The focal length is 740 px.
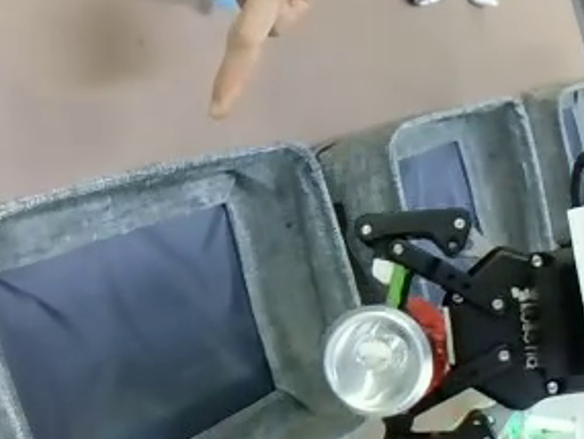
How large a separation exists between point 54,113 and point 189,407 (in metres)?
0.230

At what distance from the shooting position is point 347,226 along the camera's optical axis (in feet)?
2.053

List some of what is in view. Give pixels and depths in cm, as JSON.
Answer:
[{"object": "can", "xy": [376, 360], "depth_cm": 32.3}]

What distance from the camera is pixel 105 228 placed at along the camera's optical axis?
1.624 feet

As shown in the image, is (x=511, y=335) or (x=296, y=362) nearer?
(x=511, y=335)

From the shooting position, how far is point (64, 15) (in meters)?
0.507

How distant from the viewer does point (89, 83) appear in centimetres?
51.6

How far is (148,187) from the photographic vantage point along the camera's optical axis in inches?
19.77

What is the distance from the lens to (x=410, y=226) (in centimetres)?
36.7

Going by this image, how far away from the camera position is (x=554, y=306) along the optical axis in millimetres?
328

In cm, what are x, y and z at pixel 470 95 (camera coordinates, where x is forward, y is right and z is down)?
(87.5, 21.3, -15.3)

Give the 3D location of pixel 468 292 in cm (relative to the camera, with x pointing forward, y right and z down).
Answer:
(35.2, 8.5, 3.4)

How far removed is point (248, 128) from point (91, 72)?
149 mm

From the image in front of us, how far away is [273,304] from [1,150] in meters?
0.245

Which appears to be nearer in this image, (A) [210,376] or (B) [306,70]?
(A) [210,376]

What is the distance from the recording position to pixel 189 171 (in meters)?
0.488

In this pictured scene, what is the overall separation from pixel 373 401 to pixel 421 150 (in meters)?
0.480

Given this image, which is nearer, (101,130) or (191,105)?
(101,130)
